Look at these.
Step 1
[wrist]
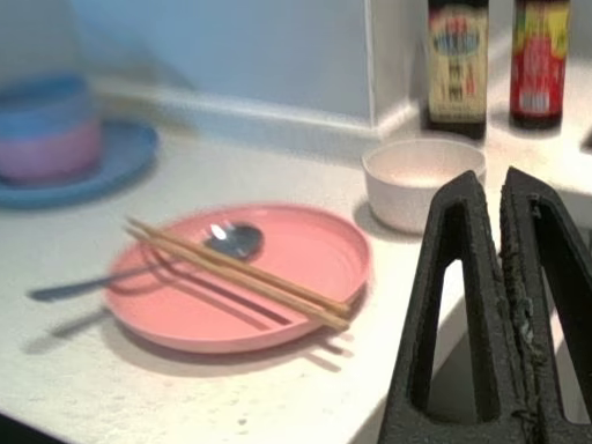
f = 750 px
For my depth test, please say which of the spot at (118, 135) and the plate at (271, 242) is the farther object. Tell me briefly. Farther: the spot at (118, 135)
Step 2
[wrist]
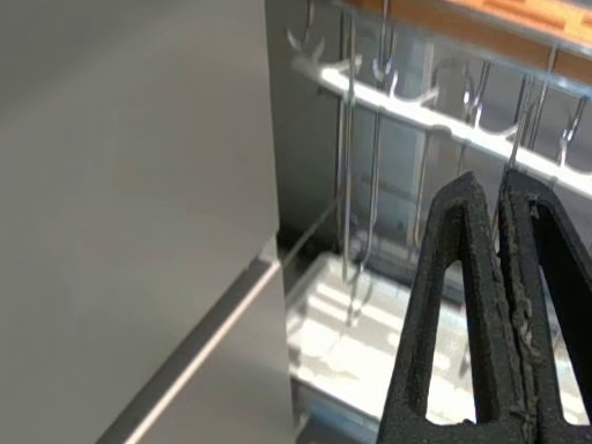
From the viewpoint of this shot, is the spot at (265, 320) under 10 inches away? No.
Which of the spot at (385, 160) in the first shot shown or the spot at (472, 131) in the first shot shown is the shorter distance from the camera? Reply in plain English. Going with the spot at (385, 160) in the first shot shown.
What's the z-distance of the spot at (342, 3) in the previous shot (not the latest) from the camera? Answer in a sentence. I'd say 29.1 inches.
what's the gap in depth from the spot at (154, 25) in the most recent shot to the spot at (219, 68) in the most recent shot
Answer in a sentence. The spot at (219, 68) in the most recent shot is farther by 2.4 inches.
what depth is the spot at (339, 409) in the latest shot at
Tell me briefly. Roughly 30.1 inches from the viewpoint.
